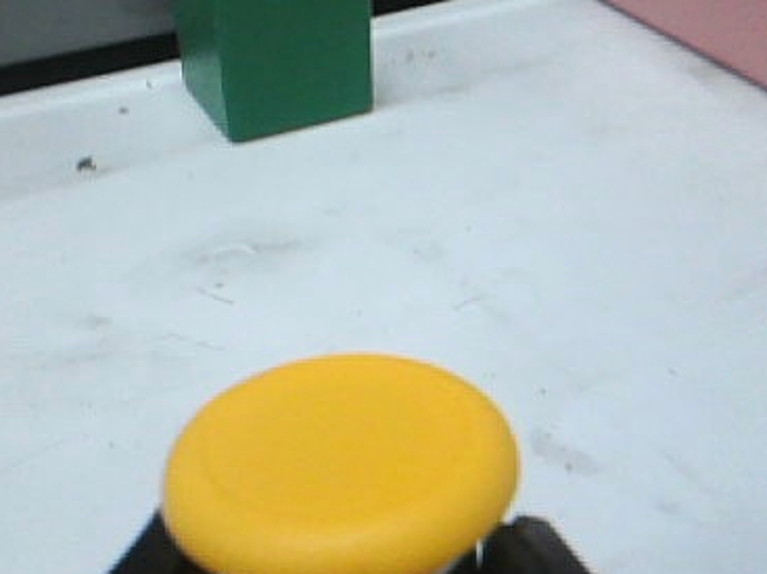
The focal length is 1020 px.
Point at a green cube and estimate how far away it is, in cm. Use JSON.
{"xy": [272, 9], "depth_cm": 29.5}
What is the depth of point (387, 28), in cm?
38.2
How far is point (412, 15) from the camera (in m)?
0.390
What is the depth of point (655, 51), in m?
0.360
